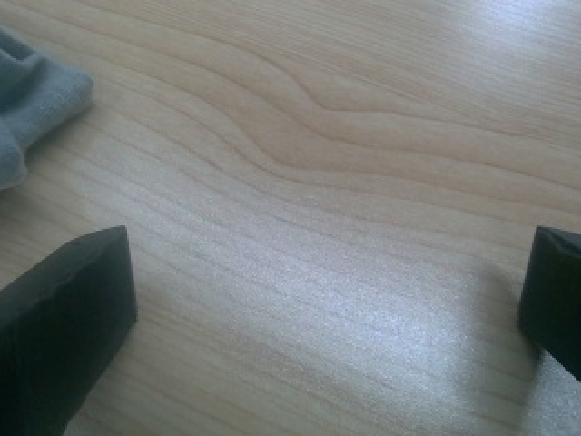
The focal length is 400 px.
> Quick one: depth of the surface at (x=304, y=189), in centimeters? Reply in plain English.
The estimated depth of the surface at (x=304, y=189) from the camera is 11.2 centimeters.
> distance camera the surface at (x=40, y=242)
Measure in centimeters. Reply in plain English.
From where the picture was taken, the surface at (x=40, y=242) is about 10.6 centimeters away.
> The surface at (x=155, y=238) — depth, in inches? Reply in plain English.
The estimated depth of the surface at (x=155, y=238) from the camera is 4.2 inches.
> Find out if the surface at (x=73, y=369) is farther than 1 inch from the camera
yep
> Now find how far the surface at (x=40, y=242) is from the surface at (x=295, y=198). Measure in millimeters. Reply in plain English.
The real-world distance between the surface at (x=295, y=198) and the surface at (x=40, y=242) is approximately 70 millimeters.
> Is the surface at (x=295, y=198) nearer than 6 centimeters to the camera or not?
nope
